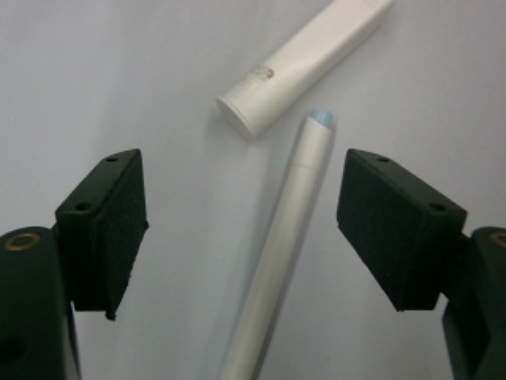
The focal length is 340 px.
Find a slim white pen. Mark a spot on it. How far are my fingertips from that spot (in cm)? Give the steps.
Where the fingertips would meet: pixel (248, 196), depth ≈ 11.2 cm
Slim white pen: pixel (283, 244), depth ≈ 15.8 cm
Ahead = object depth − fingertip depth = 15.8 − 11.2 = 4.6 cm
Right of the fingertips ≈ 2.0 cm
Down from the fingertips ≈ 2.3 cm
Total distance = √(ahead² + right² + down²) = √(4.6² + 2.0² + 2.3²) = 5.5 cm
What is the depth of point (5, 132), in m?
0.195
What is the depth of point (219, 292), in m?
0.164
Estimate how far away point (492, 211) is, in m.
0.151
